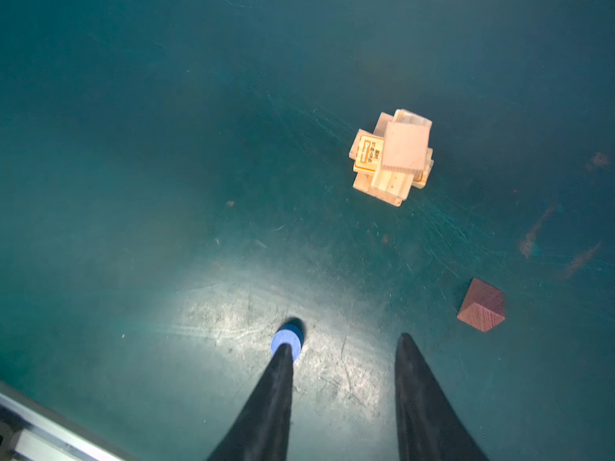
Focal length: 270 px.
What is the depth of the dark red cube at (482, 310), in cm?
24.6
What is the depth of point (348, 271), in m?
0.270
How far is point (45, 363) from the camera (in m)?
0.287
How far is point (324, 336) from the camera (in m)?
0.267
